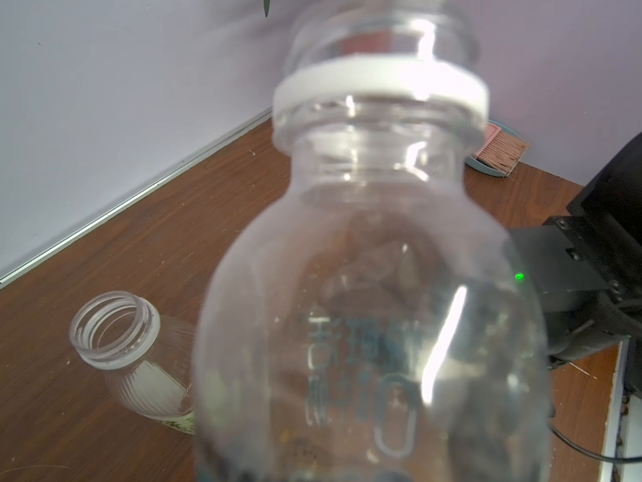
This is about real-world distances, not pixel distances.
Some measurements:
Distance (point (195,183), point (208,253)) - 0.158 m
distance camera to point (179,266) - 0.437 m
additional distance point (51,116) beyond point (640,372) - 0.112 m
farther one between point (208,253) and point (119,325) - Point (208,253)
